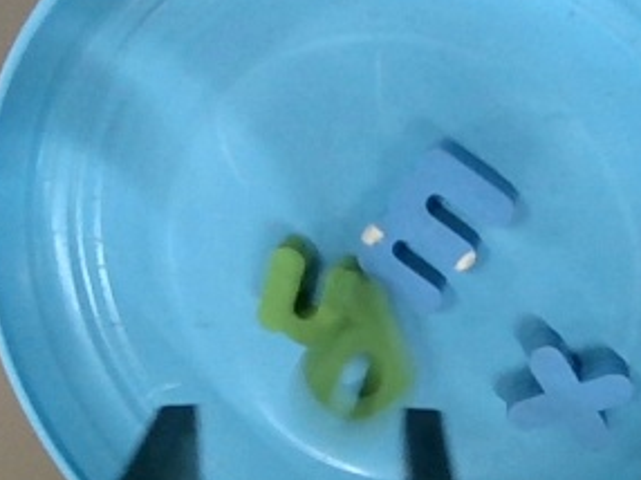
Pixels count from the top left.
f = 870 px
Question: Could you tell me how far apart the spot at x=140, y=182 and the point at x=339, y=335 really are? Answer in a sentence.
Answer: The point at x=339, y=335 lies at a distance from the spot at x=140, y=182 of about 6.2 cm.

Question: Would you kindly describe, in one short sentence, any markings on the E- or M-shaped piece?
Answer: It has two small pale, off-white spots on it.

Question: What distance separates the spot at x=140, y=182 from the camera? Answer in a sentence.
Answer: Measured from the camera, the spot at x=140, y=182 is 21.8 cm away.

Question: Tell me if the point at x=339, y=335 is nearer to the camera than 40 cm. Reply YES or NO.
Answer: YES

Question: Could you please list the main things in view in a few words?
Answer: Blue dish, green and blue foam-like shapes, dark gripper tips

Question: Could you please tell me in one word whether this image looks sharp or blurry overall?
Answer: Blurry

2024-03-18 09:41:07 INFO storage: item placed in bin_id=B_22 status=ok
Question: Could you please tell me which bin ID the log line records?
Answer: B_22

